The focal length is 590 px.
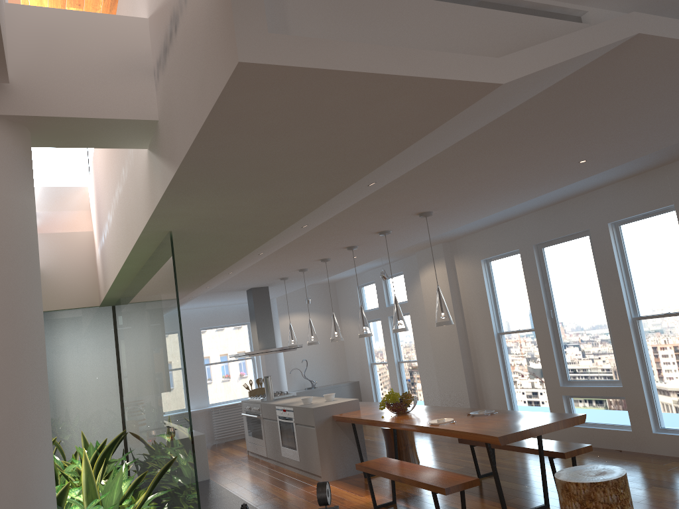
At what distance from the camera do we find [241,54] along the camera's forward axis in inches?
59.2

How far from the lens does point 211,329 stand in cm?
1139

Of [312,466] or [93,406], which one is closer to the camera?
[93,406]

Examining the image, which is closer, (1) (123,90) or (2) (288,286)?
(1) (123,90)

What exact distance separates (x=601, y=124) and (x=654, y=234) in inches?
116

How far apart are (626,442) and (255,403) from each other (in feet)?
16.2

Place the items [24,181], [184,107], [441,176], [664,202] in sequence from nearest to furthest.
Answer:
[184,107] < [24,181] < [441,176] < [664,202]

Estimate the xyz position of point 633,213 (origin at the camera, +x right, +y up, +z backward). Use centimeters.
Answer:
(291, 40, -582)

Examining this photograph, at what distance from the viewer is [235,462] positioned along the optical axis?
8.66 metres

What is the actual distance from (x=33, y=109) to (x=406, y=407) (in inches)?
183

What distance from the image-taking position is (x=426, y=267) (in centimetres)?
885

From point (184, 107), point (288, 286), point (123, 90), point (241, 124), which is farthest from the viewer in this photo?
point (288, 286)

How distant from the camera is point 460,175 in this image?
4.03 metres

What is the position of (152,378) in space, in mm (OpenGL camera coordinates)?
(-1323, -877, -4169)

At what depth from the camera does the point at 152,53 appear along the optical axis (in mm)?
2552

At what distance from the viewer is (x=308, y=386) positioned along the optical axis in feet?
37.0

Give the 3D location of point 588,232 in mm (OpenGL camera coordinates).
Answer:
(2705, 234, -6388)

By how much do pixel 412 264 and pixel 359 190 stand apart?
242 inches

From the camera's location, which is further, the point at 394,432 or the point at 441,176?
the point at 394,432

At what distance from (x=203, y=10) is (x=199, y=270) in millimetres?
3274

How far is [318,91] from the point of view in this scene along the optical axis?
1739 mm

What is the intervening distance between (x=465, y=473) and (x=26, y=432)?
16.2ft

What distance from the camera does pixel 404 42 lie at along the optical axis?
6.28ft
